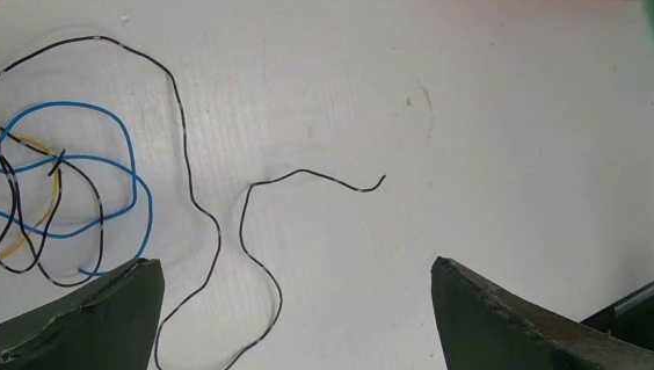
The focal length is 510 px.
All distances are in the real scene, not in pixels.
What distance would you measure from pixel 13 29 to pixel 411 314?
0.31 metres

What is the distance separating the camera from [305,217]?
319 mm

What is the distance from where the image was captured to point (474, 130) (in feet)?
1.26

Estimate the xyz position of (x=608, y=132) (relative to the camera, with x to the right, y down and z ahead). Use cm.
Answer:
(25.1, -4.6, 46.5)

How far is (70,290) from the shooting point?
0.25 meters

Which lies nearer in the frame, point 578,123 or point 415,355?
point 415,355

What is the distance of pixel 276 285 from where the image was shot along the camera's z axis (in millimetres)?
314

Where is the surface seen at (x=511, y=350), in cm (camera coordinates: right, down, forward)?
(3.4, 3.1, 9.3)

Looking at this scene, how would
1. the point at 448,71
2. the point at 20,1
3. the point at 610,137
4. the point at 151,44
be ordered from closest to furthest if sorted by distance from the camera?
the point at 20,1 → the point at 151,44 → the point at 448,71 → the point at 610,137

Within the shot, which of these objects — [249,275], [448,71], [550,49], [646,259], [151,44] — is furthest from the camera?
[646,259]

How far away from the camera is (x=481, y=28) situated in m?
0.38

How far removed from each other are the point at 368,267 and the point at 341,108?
4.34 inches

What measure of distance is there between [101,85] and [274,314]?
0.17m

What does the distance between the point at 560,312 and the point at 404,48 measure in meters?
0.29

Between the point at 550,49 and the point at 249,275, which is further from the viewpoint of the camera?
the point at 550,49

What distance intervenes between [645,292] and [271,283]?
0.43 m

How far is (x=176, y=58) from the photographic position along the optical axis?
270mm

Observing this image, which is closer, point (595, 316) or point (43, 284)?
point (43, 284)

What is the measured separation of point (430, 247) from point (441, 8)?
0.17 metres

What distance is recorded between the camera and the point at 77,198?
0.823 ft

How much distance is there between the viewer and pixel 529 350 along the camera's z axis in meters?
0.09

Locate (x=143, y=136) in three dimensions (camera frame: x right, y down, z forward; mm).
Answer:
(-100, -26, 264)

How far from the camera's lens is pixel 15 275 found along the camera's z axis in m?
0.24
